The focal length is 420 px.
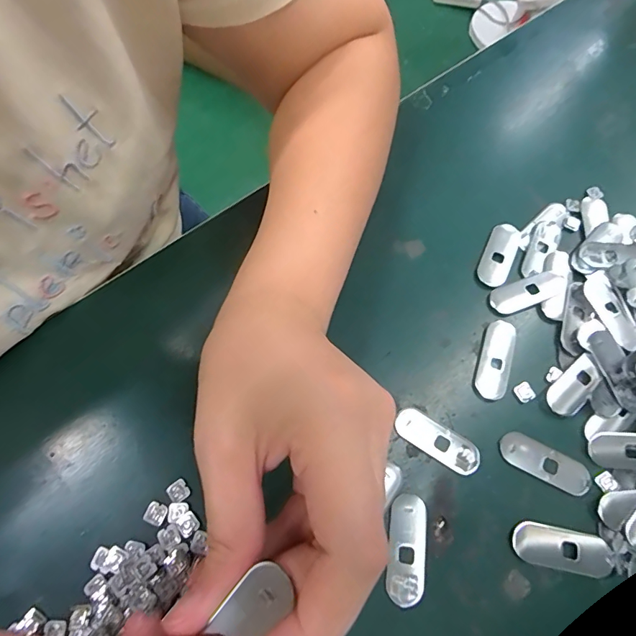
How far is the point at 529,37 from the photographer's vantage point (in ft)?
1.210

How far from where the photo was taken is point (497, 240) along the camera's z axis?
11.32 inches

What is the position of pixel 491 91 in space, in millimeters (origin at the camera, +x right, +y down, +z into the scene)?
(143, -187, 349)

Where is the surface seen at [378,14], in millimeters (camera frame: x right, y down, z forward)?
(37, -187, 260)

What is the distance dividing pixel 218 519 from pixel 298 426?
0.043m

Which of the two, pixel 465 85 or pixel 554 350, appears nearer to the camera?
pixel 554 350

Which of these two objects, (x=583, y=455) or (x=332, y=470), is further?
(x=583, y=455)

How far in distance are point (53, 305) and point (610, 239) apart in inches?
14.30

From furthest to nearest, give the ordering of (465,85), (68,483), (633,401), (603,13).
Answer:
(603,13), (465,85), (68,483), (633,401)

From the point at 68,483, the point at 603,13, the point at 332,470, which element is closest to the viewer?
the point at 332,470

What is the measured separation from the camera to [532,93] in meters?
0.352

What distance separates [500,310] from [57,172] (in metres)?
0.259

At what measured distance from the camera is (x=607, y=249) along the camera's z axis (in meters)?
0.284

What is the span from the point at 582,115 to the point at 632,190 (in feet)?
0.260

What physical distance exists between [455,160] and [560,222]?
0.289 feet

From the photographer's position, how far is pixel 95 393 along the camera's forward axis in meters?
0.315

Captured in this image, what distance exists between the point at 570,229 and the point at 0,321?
36.2 cm

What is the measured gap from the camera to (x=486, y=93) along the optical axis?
347 millimetres

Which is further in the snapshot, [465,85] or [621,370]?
[465,85]

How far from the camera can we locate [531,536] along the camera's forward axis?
218 millimetres

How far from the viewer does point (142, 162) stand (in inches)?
9.12

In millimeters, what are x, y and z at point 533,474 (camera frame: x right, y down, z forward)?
(120, 87, 235)

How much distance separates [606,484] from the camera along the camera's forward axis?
231mm
